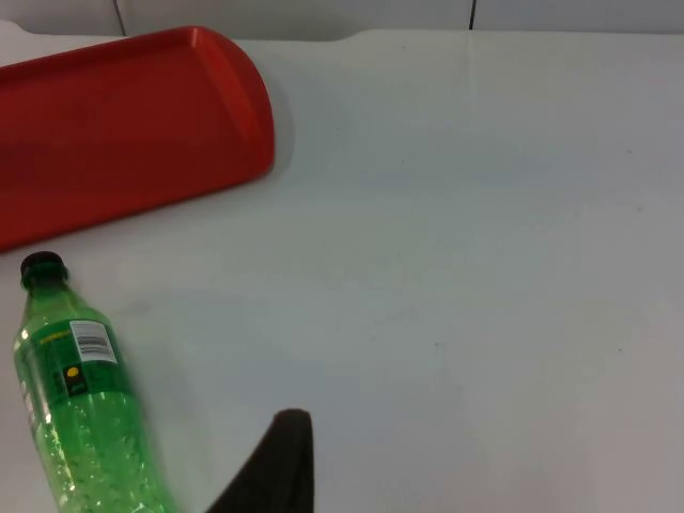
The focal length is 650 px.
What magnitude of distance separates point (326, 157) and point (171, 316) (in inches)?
8.33

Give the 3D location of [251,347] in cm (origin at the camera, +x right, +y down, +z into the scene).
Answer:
(-6.4, 5.2, 46.6)

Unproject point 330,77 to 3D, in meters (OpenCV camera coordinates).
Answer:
(-0.010, -0.206, 0.679)

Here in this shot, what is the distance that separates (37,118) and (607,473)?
58.0 cm

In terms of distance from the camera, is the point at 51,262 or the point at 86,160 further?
the point at 86,160

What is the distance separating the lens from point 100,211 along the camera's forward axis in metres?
0.549

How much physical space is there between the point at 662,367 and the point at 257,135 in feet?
1.252

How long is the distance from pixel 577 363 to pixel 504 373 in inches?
2.03

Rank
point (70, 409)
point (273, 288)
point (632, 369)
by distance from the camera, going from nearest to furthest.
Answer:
1. point (70, 409)
2. point (632, 369)
3. point (273, 288)

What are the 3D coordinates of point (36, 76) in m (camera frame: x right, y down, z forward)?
(-0.312, -0.205, 0.676)

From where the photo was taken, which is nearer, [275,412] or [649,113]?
[275,412]

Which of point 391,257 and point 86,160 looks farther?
point 86,160

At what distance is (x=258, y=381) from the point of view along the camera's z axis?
17.66 inches

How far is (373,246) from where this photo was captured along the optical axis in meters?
0.527

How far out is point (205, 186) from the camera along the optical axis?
56.5 centimetres

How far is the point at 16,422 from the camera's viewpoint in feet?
1.417

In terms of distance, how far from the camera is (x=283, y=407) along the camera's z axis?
43.5 cm

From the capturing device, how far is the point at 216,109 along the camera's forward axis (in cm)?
64.1

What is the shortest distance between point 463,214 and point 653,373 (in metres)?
0.190

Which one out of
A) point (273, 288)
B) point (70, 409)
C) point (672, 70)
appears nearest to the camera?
point (70, 409)

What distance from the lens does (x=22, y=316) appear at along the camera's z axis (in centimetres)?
48.7

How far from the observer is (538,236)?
0.530m

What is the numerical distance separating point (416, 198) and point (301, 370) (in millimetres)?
194
